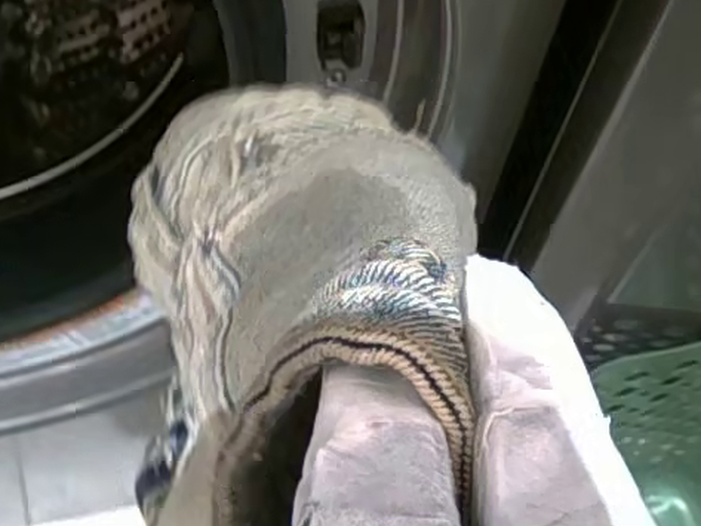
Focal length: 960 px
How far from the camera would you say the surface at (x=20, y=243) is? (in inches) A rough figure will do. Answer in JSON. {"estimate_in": 25}
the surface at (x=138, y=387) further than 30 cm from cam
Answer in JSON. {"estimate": true}
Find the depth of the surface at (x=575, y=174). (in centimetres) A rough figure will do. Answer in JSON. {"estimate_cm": 52}
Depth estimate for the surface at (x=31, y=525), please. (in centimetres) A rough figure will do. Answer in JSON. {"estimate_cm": 89}
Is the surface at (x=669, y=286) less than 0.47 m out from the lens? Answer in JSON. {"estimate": false}
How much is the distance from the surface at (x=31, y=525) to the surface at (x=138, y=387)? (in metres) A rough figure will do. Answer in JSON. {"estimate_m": 0.32}
